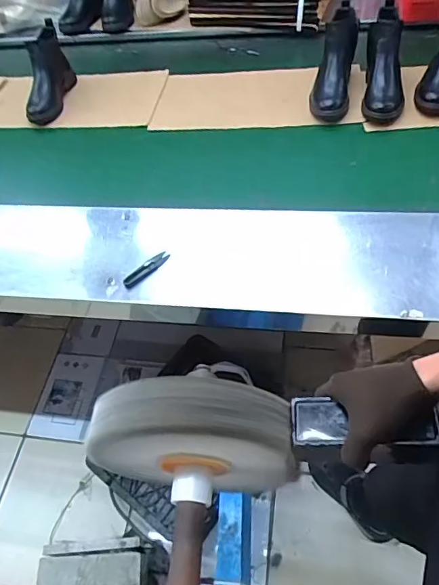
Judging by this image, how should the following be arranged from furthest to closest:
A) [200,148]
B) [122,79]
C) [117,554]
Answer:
1. [122,79]
2. [200,148]
3. [117,554]

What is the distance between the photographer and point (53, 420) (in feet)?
4.674

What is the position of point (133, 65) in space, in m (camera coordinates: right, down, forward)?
(-0.246, -0.652, 1.292)

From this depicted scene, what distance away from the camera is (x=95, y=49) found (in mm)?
1285

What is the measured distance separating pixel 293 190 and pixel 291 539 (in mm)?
888

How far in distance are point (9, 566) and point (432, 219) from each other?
4.373 feet

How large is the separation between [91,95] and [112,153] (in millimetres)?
205

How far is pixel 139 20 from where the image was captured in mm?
1297

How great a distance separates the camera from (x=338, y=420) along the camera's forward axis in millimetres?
484

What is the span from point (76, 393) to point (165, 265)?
84.8cm

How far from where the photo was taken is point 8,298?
0.795 meters

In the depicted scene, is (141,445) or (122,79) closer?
(141,445)

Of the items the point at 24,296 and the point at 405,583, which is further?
the point at 405,583

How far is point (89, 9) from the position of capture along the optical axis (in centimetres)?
126.5

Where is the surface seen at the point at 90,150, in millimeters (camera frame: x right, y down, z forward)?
(-316, -348, 1104)

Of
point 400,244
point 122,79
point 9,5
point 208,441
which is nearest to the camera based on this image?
point 208,441

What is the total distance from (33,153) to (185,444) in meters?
0.922

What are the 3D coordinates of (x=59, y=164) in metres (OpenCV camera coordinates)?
(-0.393, -0.316, 1.110)

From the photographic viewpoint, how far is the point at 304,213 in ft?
2.725

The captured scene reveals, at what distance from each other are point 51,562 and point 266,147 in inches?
38.47

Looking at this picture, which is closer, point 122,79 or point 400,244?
point 400,244

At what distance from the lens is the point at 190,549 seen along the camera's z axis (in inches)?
19.11

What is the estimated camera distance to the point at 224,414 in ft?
1.478
